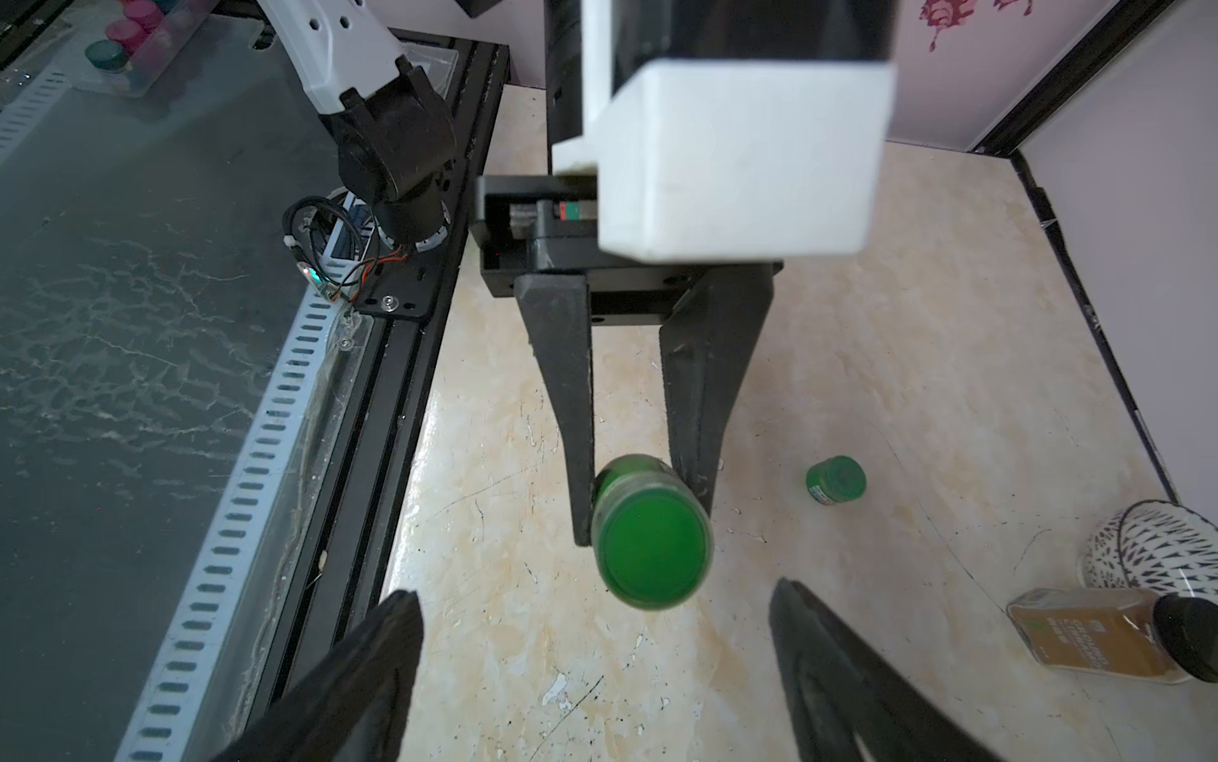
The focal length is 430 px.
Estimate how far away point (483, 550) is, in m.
0.331
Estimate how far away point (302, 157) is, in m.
0.471
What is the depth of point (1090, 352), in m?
0.471
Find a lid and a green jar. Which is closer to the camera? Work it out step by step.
Lid: at (108, 56), depth ≈ 46.1 cm
Green jar: at (653, 543), depth ≈ 11.5 cm
Comparison: 11.5 < 46.1
Answer: green jar
